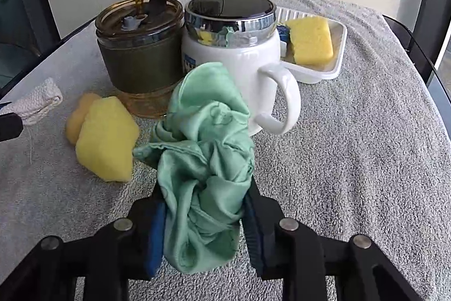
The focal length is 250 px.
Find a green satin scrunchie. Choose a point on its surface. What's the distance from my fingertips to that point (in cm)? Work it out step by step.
Where the fingertips would meet: at (206, 183), depth ~ 12.9 cm
Green satin scrunchie: at (205, 158), depth ~ 10.3 cm
Ahead = object depth - fingertip depth = 10.3 - 12.9 = -2.6 cm
Right of the fingertips ~ 0.0 cm
Down from the fingertips ~ -1.8 cm
Total distance = sqrt(ahead**2 + right**2 + down**2) = sqrt((-2.6)**2 + 0.0**2 + (-1.8)**2) = 3.2 cm
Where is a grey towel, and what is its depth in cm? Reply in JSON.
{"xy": [346, 178], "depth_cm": 19.6}
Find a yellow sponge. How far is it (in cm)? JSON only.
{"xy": [108, 143], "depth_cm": 19.1}
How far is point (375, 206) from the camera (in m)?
0.170
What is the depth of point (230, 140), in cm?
10.7
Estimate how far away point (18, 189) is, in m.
0.205
